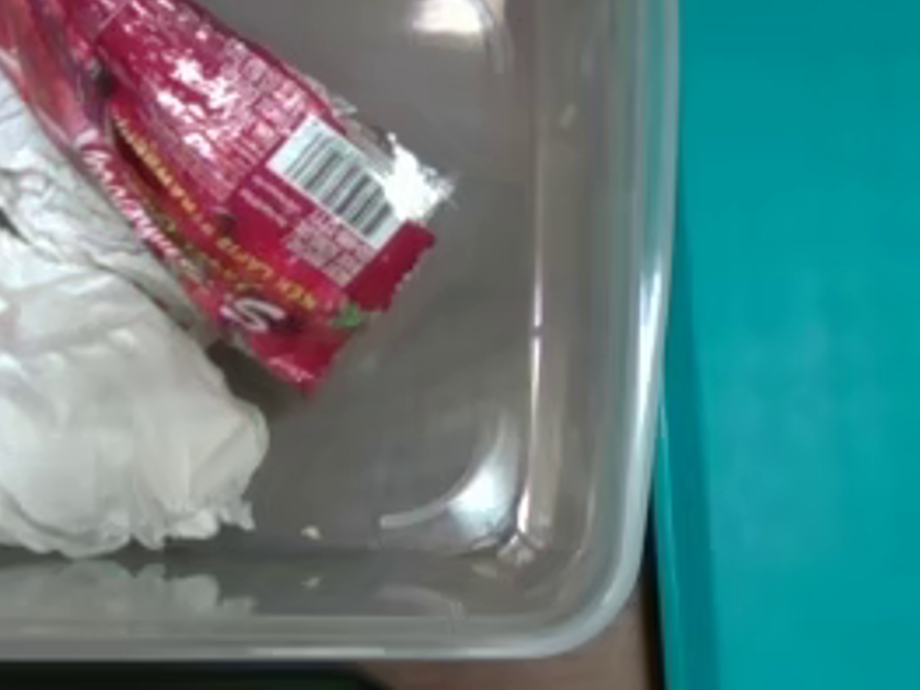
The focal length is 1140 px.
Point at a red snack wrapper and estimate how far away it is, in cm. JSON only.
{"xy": [281, 204], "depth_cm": 26.2}
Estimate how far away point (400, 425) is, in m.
0.291
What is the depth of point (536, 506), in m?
0.295
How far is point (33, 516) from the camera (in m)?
0.253
